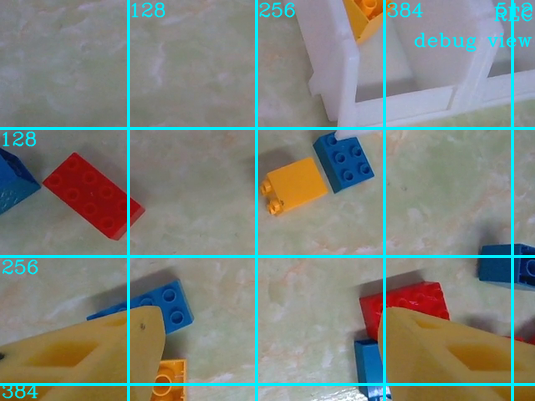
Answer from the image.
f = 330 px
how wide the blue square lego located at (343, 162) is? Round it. 4 centimeters
